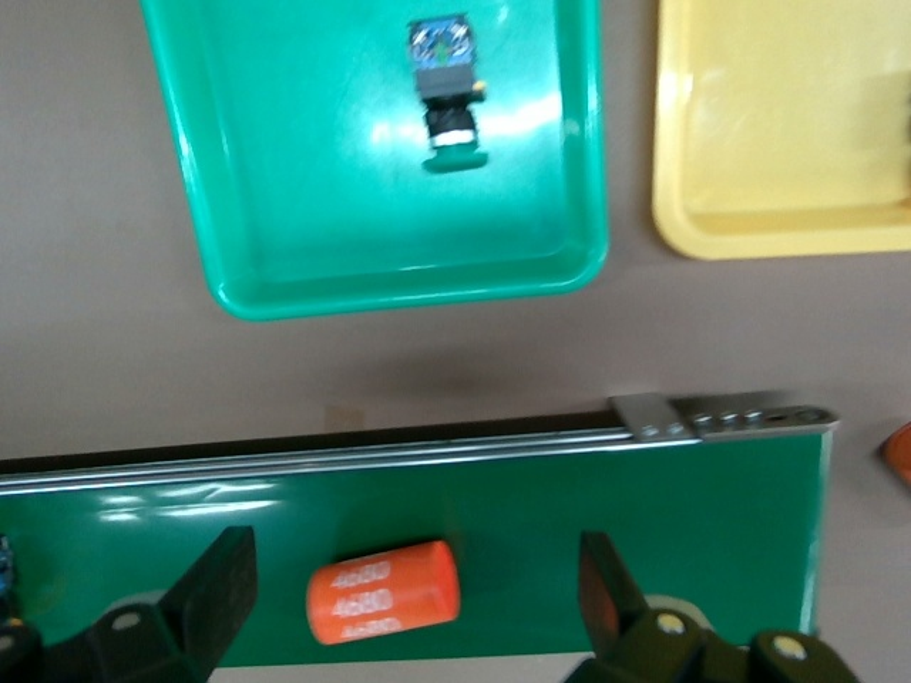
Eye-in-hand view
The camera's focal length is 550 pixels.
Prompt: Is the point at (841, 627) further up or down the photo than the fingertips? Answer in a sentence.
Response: In the photo, the point at (841, 627) appears further down.

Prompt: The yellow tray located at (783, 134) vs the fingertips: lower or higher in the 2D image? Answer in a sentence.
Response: In the 2D image, the yellow tray located at (783, 134) appears higher than the fingertips.

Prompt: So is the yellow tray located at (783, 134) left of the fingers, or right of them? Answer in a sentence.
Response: The lateral correction needed for the yellow tray located at (783, 134) is to the right.

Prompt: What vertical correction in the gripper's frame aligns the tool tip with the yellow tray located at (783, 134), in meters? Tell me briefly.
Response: Move the gripper 0.165 m up.

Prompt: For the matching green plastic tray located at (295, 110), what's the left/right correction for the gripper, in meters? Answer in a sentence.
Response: The side offset from the fingertips to the matching green plastic tray located at (295, 110) works out to 0.089 m left.

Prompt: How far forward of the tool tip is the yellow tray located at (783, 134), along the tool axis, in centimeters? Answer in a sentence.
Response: The gripper's remaining advance to be level with the yellow tray located at (783, 134) is 18.0 cm.

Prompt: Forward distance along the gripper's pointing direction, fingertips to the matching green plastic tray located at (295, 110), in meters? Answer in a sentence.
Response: The forward distance from the fingertips along the tool axis to the matching green plastic tray located at (295, 110) is 0.198 m.

